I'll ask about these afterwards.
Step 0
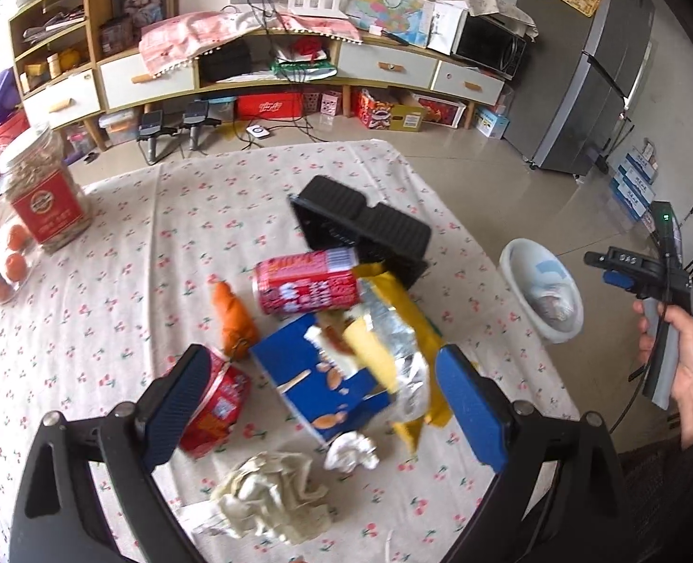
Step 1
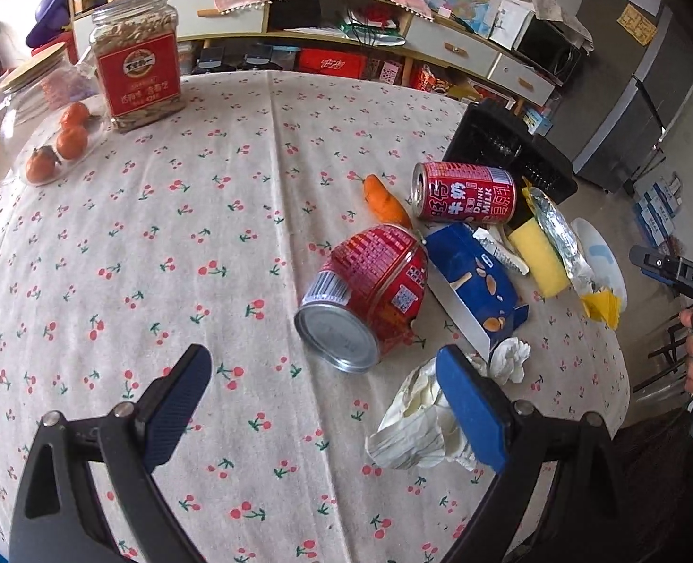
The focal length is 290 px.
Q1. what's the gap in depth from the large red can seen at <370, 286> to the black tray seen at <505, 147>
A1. Approx. 2.9 centimeters

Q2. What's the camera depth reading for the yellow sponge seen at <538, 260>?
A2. Approx. 18.5 centimeters

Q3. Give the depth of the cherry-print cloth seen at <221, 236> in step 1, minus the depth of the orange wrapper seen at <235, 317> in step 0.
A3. -4.5 centimeters

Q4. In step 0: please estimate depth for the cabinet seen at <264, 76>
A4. Approx. 87.1 centimeters

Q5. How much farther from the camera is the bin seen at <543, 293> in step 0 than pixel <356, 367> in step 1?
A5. 30.4 centimeters

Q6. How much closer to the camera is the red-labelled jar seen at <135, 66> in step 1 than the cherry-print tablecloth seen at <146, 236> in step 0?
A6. 11.0 centimeters

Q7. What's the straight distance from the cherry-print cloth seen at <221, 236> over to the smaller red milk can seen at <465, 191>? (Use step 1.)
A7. Approx. 18.8 centimeters

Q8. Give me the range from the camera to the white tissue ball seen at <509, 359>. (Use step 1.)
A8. Approx. 18.3 centimeters

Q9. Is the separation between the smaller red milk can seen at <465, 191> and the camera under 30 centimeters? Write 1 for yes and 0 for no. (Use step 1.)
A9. 1

